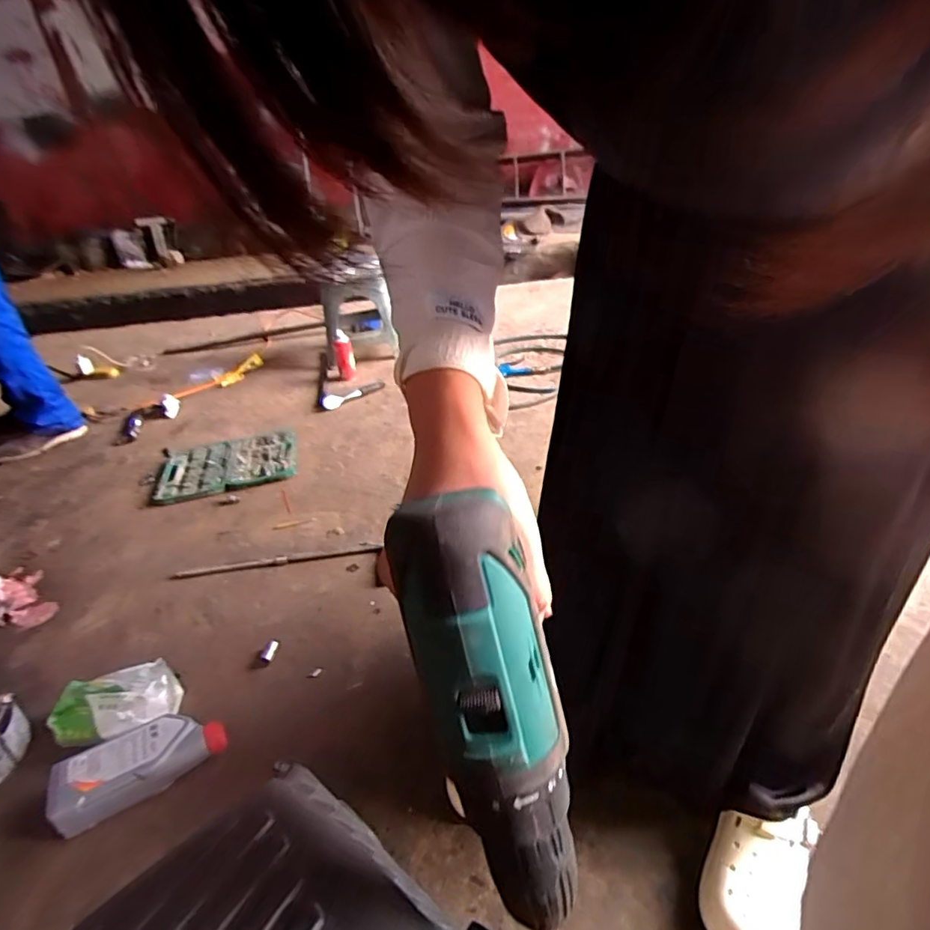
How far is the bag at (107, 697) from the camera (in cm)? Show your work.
Endpoints: (47, 728), (180, 680)
Actual span ≈ 23.7 cm
Span in pixels = √((180 - 47)² + (728 - 680)²) = 141 px
Focal length ≈ 540 px
Distance from the camera = focal length × actual span / span in pixels = 540 × 23.7 / 141 = 90.8 cm
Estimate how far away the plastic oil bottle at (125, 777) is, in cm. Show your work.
Endpoints: (44, 815), (222, 724)
Actual span ≈ 31.0 cm
Span in pixels = √((222 - 44)² + (815 - 724)²) = 200 px
Distance from the camera = focal length × actual span / span in pixels = 540 × 31.0 / 200 = 83.7 cm
